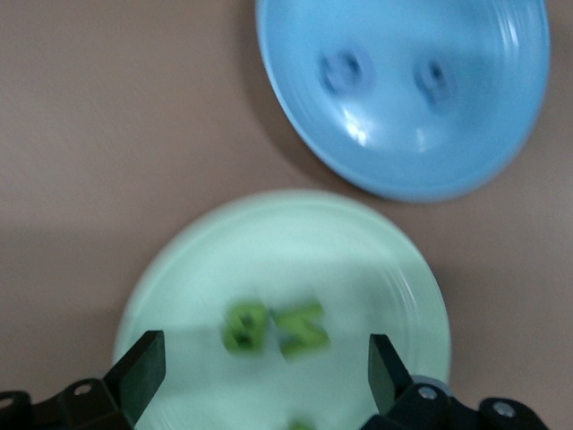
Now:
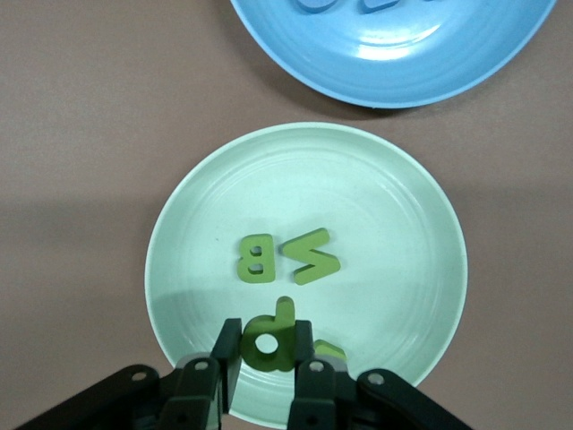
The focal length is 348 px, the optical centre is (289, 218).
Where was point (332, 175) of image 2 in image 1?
[331, 247]
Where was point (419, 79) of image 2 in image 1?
[418, 172]
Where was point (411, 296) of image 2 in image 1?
hidden
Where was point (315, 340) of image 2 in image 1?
[292, 421]
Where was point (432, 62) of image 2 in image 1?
[428, 160]
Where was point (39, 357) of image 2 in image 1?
out of view
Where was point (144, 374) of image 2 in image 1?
on the gripper
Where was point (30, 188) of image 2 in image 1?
out of view
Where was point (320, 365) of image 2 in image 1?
on the gripper
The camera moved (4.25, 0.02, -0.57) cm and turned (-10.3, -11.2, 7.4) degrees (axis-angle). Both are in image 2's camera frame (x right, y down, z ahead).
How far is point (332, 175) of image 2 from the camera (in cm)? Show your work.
Same point in image 1: (331, 247)
Lens distortion: small
Corrected for the turn = (331, 247) rotated by (10.3, 11.2, -7.4) degrees = (402, 174)
Disparity in x = 402 - 332 = 70 px
Pixels from centre = 402 - 289 = 113 px
Depth = (focal length * move right - pixels from centre * move ahead) / disparity = (348 * 4.25 - 113 * (-0.57)) / 70 = (1479 - (-64.41)) / 70 = 1543.41 / 70 = 22.0 cm
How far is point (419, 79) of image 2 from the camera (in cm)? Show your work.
Same point in image 1: (418, 172)
Lens distortion: small
Corrected for the turn = (418, 172) rotated by (10.3, 11.2, -7.4) degrees = (499, 74)
Disparity in x = 499 - 419 = 80 px
Pixels from centre = 499 - 289 = 210 px
Depth = (focal length * move right - pixels from centre * move ahead) / disparity = (348 * 4.25 - 210 * (-0.57)) / 80 = (1479 - (-119.7)) / 80 = 1598.7 / 80 = 20.0 cm
